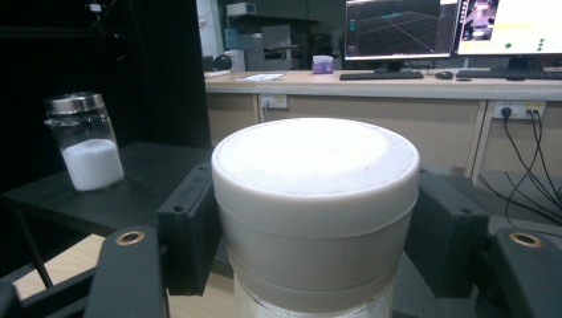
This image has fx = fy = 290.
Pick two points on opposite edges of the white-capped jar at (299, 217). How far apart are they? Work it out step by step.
Actual size ≈ 4.8 cm
Edges: (222, 217), (410, 217)
Size in the image = 410 - 222 = 188 px
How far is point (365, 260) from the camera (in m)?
0.067
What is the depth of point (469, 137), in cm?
127.1
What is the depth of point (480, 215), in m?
0.068
